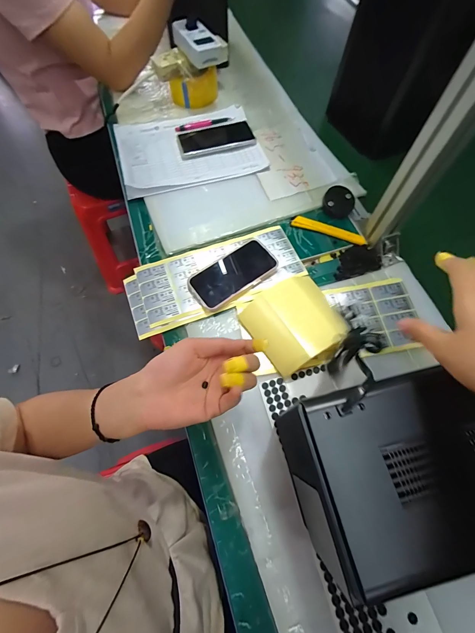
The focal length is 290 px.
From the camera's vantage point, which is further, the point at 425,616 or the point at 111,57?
the point at 111,57

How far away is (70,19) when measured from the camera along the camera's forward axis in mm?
573

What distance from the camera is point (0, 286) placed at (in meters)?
1.360

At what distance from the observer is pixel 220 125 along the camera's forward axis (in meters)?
0.650

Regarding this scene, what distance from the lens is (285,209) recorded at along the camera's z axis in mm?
550

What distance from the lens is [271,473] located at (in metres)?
0.378

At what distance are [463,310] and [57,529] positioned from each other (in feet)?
1.094

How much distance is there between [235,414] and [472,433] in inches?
10.61

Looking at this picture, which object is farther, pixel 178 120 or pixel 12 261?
pixel 12 261

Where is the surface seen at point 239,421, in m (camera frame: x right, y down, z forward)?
(0.003, 0.149, 0.408)

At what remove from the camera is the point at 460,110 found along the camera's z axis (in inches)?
12.43

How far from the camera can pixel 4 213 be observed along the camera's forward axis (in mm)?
1509

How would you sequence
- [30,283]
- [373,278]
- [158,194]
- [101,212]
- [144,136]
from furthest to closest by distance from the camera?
[30,283], [101,212], [144,136], [158,194], [373,278]

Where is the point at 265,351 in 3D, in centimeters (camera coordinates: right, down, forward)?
(4.3, 5.3, 43.8)

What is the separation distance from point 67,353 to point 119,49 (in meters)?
1.095

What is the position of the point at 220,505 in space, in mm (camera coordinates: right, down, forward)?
(-22, 244, 372)

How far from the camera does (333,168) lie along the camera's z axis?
0.579 meters

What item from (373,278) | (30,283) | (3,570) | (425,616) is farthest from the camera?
(30,283)

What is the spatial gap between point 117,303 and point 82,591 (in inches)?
48.18

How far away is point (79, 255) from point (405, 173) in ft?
4.597

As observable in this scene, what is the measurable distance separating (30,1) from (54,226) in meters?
1.043

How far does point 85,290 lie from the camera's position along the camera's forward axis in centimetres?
133.5

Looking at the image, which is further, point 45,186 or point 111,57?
point 45,186
